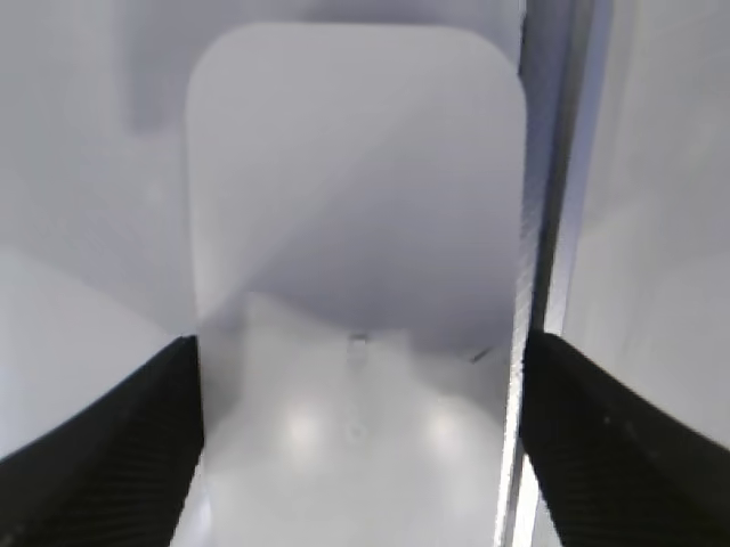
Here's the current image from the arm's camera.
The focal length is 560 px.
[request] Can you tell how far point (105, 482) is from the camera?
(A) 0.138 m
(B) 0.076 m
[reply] (B)
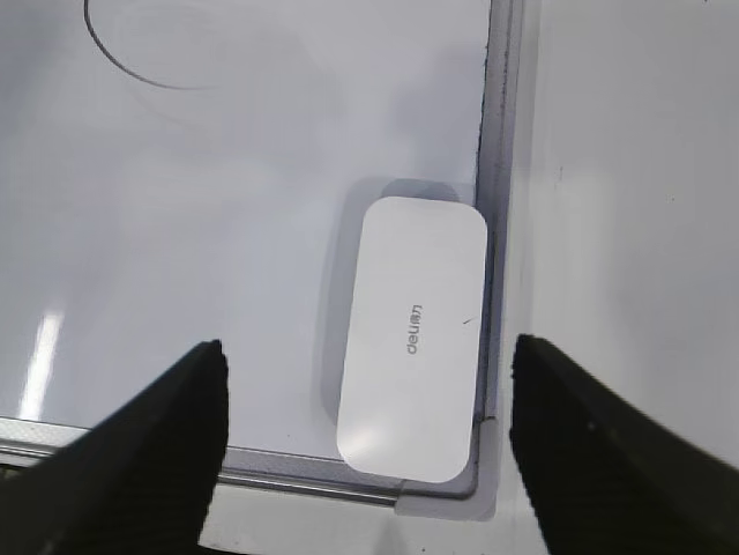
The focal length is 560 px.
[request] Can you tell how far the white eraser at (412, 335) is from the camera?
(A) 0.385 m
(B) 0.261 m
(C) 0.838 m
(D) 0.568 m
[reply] (B)
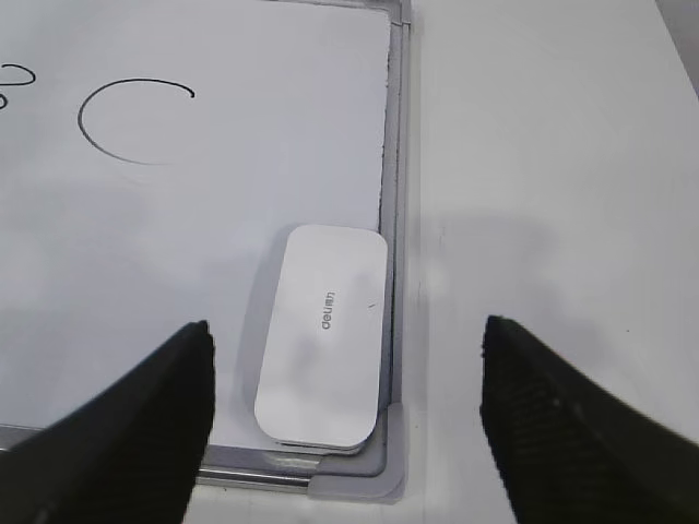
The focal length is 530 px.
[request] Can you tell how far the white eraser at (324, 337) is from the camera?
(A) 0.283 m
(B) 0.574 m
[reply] (A)
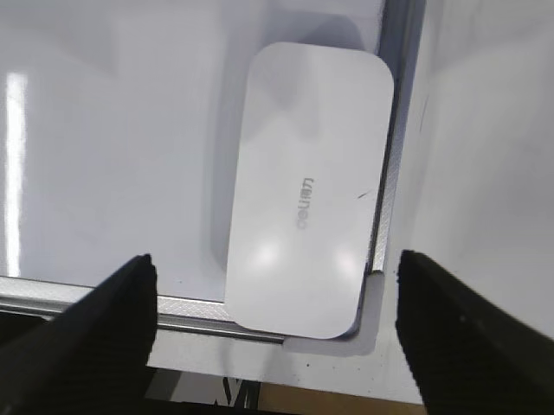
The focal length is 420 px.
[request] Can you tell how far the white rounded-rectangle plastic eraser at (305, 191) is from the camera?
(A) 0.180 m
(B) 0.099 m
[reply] (A)
